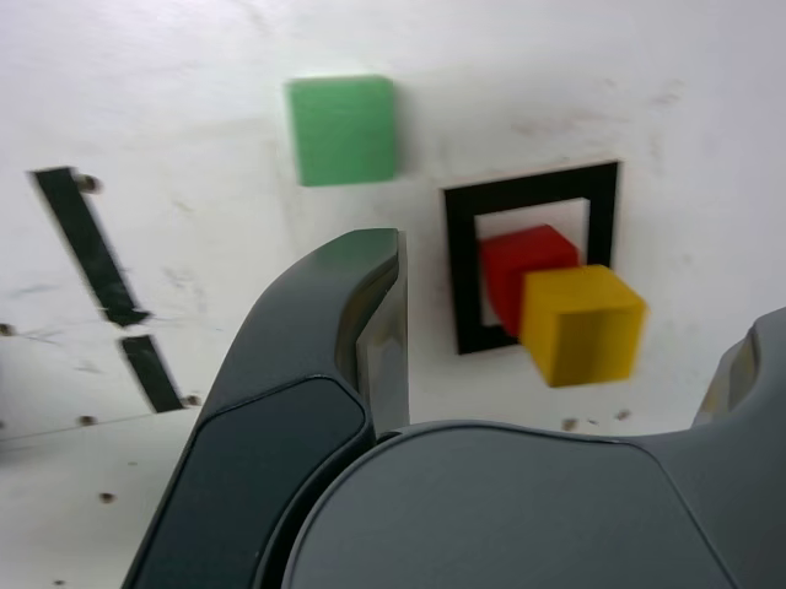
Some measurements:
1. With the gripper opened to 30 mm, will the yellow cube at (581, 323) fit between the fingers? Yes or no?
no
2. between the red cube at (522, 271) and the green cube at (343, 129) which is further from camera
the red cube
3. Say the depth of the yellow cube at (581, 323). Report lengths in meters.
about 0.198 m
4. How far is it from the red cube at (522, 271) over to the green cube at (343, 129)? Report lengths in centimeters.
about 10.6 cm
